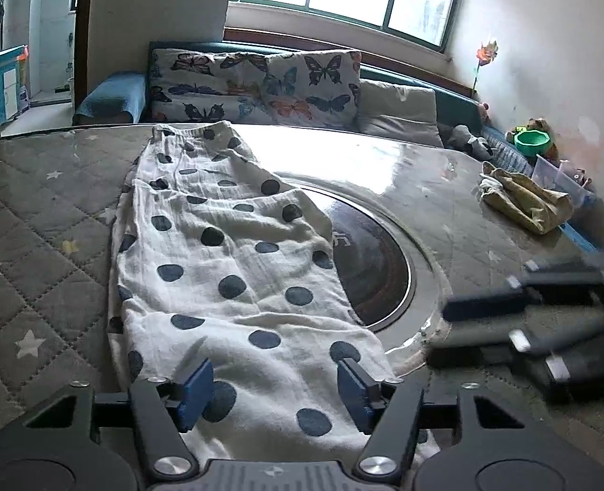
1. Next, the distance between the spot at pixel (372, 469) and the spot at pixel (262, 192).
a: 108 cm
b: 192 cm
c: 34 cm
d: 61 cm
c: 34 cm
2. If I drew a straight line from the spot at pixel (49, 300) to the spot at pixel (439, 135), how long would it be?
a: 237 cm
b: 445 cm
c: 1562 cm
d: 833 cm
a: 237 cm
3. Of the spot at pixel (439, 135) and the spot at pixel (240, 112), which sits deeper in the scene?
a: the spot at pixel (240, 112)
b: the spot at pixel (439, 135)
b: the spot at pixel (439, 135)
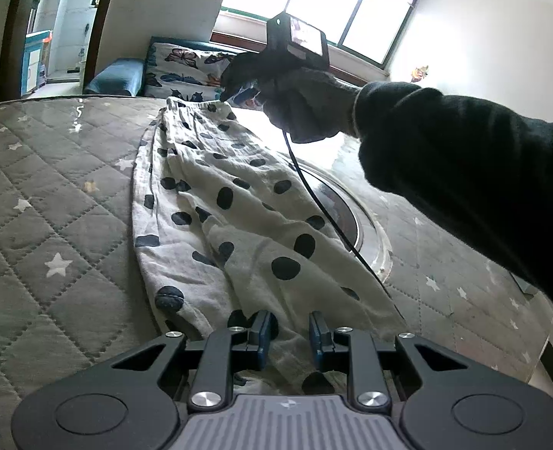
4. Next, the distance between the spot at pixel (265, 128) and the spot at pixel (419, 21).
a: 872 cm
b: 313 cm
c: 1455 cm
d: 523 cm
b: 313 cm
5. If I drew a straight line from the spot at pixel (353, 205) to the spot at pixel (526, 287), how long would it be?
a: 158 cm
b: 81 cm
c: 41 cm
c: 41 cm
6. Of the spot at pixel (526, 287) and the spot at pixel (271, 33), which sits deeper in the scene?
a: the spot at pixel (271, 33)
b: the spot at pixel (526, 287)
b: the spot at pixel (526, 287)
